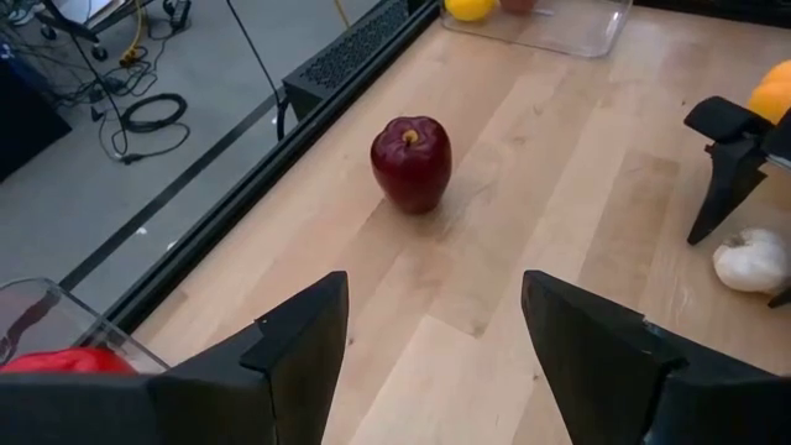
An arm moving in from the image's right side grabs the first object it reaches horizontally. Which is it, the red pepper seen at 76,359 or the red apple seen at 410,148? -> The red apple
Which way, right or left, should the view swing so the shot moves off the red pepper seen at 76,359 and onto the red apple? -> Right
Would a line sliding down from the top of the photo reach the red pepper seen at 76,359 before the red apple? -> No
